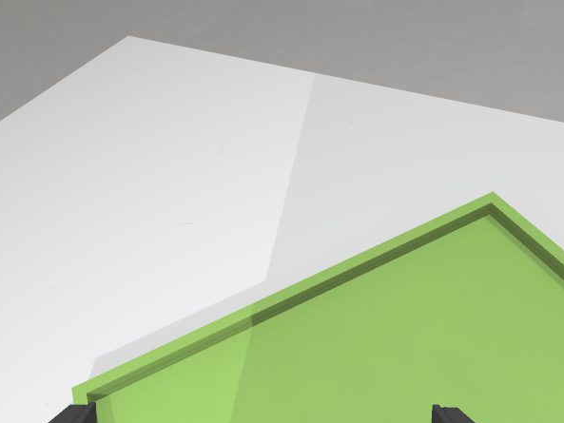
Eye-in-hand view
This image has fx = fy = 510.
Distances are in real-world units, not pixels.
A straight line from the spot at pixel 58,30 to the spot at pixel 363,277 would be 2.550 m long.
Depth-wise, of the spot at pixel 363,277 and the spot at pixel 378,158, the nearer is the spot at pixel 363,277.
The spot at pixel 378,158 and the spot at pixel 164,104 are 0.220 m apart.
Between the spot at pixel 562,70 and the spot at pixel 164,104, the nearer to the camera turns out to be the spot at pixel 164,104.
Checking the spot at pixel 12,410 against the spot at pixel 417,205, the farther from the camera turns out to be the spot at pixel 417,205.
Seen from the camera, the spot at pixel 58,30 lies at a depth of 2.417 m.
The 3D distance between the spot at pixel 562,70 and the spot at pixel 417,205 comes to 1.466 m.
